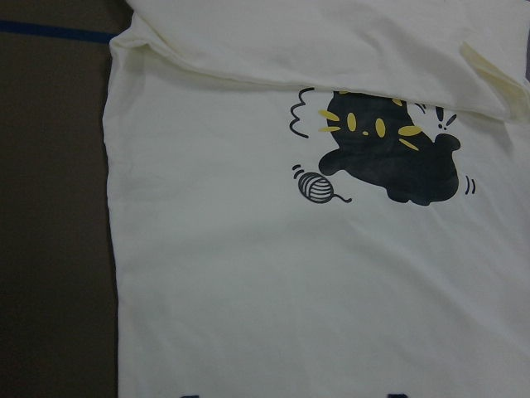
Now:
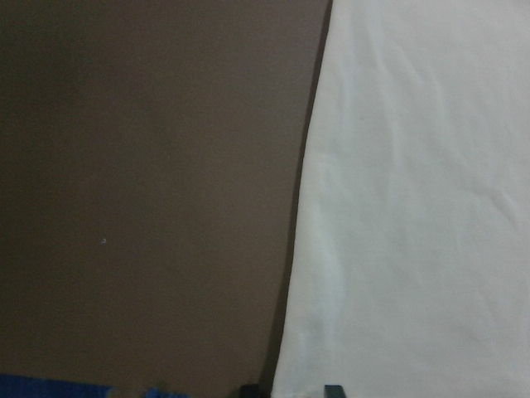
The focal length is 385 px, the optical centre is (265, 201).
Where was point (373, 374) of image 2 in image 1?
out of view
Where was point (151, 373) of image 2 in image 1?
out of view
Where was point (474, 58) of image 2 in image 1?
[239, 308]
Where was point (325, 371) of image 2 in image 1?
out of view
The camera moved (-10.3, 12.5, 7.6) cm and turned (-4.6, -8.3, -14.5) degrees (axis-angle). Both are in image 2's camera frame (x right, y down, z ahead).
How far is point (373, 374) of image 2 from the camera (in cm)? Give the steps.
Same point in image 1: out of view, so can't triangulate
Depth ≈ 16.3 cm
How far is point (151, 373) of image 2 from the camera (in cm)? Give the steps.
Same point in image 1: out of view, so can't triangulate
Depth ≈ 14.3 cm
